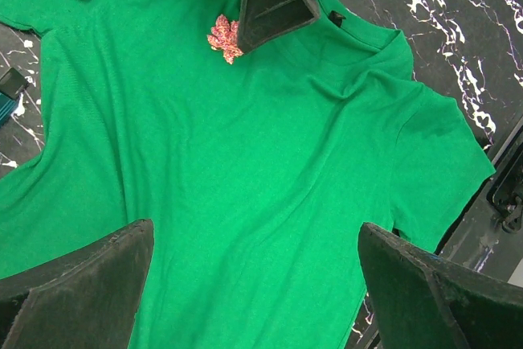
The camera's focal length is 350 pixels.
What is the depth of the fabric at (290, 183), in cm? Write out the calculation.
Actual size ~ 52.5 cm
Opposite edges: (1, 180), (478, 186)
Size in pixels = sqrt((478 - 1)**2 + (186 - 180)**2) = 477 px
Depth = focal length * actual size / size in pixels = 350 * 52.5 / 477 = 38.5 cm
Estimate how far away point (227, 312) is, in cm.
34.4
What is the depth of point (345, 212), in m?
0.387
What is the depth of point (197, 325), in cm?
33.5
